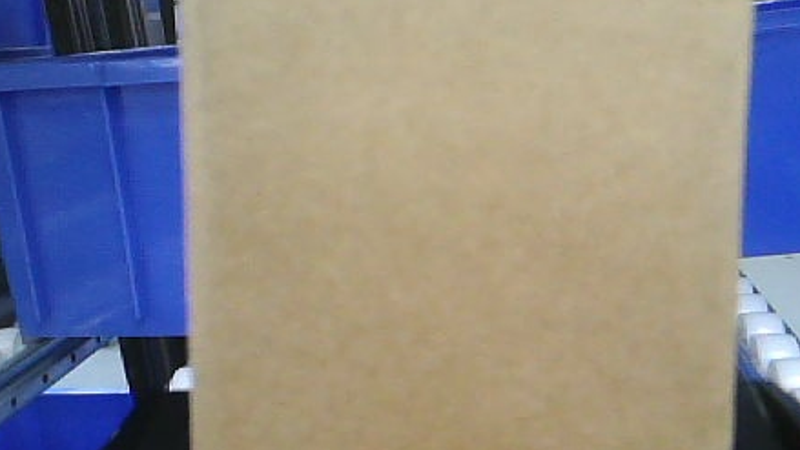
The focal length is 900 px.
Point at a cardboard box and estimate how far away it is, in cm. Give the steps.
Pixel: (465, 230)
Edge pixels: (188, 227), (740, 227)
Span in the image = 740 − 188 = 552 px
Real span ≈ 4.8 cm
Depth = focal length × real span / span in the image = 900 × 4.8 / 552 = 7.8 cm
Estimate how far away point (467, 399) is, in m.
0.078
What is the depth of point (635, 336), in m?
0.077
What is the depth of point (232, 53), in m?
0.074
